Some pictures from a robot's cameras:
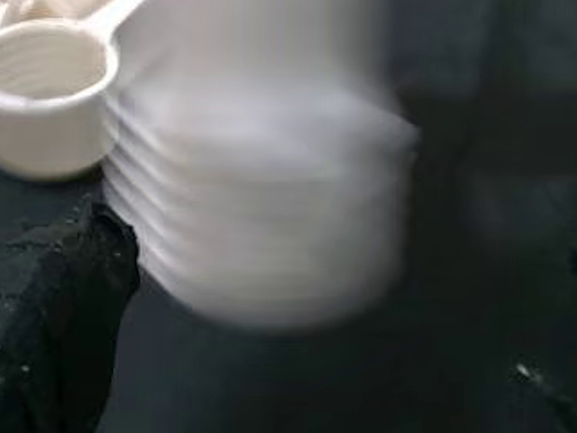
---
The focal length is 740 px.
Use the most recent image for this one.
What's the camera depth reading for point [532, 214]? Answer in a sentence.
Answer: The picture puts point [532, 214] at a depth of 297 mm.
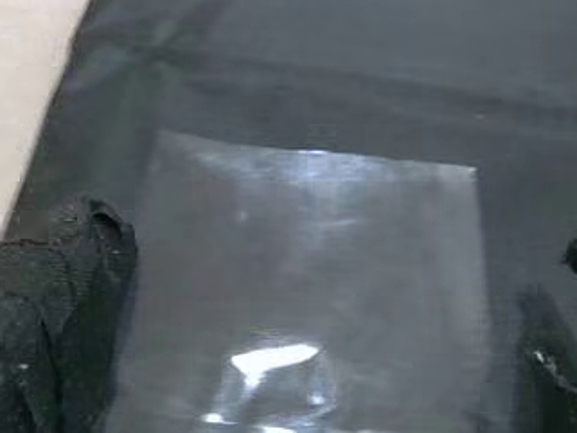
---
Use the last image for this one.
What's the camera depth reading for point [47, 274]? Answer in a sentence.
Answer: Point [47, 274] appears at a camera distance of 78 mm.
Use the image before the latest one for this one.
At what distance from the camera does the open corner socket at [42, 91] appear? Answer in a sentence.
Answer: In camera coordinates, the open corner socket at [42, 91] has a depth of 277 mm.
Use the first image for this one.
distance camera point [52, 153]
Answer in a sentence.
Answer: Along the camera's viewing axis, point [52, 153] is 264 mm out.
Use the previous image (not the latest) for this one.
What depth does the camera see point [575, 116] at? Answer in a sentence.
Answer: Point [575, 116] has a depth from the camera of 351 mm.
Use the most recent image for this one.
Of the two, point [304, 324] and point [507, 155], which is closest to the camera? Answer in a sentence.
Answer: Of point [304, 324] and point [507, 155], the shallower in depth is point [304, 324].
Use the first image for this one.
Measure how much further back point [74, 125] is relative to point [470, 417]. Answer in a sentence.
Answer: The depth gap between point [470, 417] and the farther point [74, 125] is 38 mm.
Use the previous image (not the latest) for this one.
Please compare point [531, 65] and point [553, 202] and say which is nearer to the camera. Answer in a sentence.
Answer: Between point [531, 65] and point [553, 202], the one that comes first in depth is point [553, 202].
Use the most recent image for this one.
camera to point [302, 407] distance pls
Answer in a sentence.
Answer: In camera coordinates, point [302, 407] has a depth of 109 mm.
